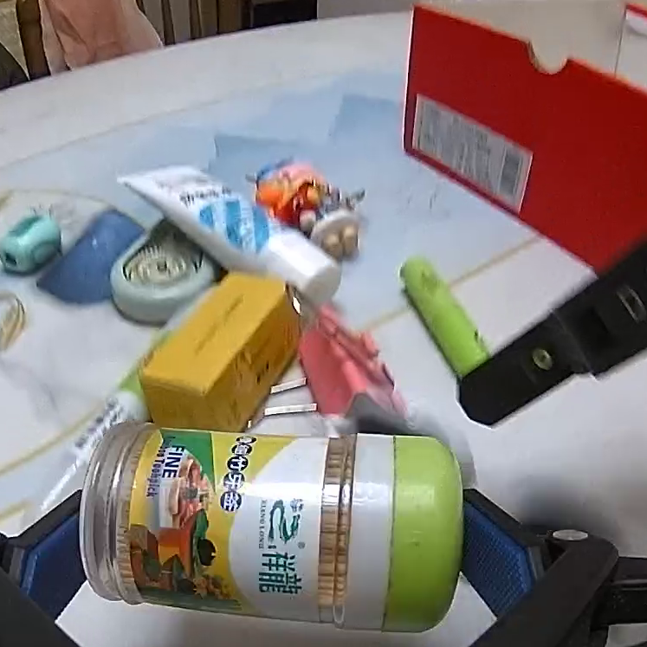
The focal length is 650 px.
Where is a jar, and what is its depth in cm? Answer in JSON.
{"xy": [343, 532], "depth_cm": 12.0}
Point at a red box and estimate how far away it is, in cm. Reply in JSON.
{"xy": [588, 117], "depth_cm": 29.4}
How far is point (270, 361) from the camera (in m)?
0.256
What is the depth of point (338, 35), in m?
0.672
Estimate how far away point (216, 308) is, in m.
0.255
